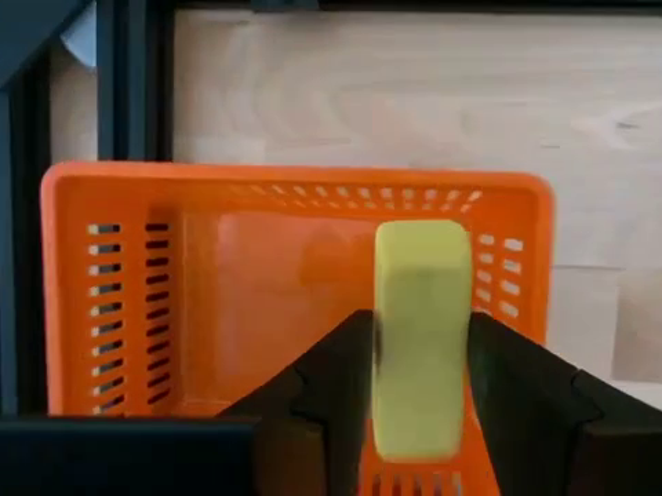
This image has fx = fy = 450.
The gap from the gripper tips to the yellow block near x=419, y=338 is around 0.006 meters.
